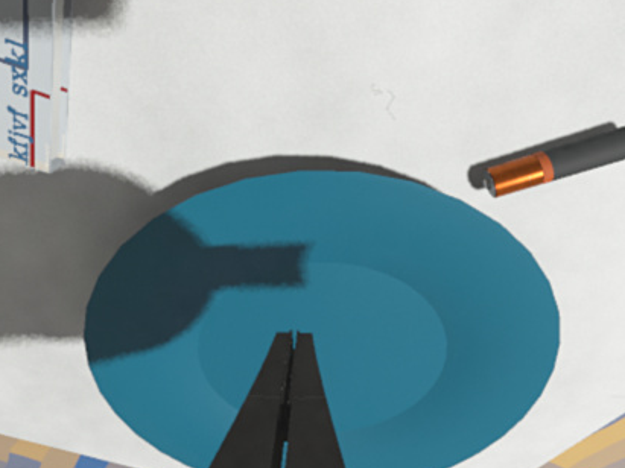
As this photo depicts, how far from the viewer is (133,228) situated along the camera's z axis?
145 mm

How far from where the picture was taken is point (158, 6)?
0.345 ft

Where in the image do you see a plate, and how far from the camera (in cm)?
(373,300), 15.7 cm

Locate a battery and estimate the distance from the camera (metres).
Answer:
[563, 161], 0.117 metres

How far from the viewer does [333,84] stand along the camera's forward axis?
0.115 meters

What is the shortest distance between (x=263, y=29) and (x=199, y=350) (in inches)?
5.24

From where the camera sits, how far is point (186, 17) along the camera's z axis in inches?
4.19

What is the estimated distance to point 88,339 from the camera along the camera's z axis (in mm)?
156

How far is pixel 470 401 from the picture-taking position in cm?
18.2

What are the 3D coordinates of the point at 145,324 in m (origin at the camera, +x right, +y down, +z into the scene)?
(-0.066, 0.036, 0.156)

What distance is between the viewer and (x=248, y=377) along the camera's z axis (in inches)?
7.24

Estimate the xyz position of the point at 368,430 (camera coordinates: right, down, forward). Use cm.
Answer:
(2.9, 10.3, 20.5)

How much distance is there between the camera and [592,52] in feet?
0.359
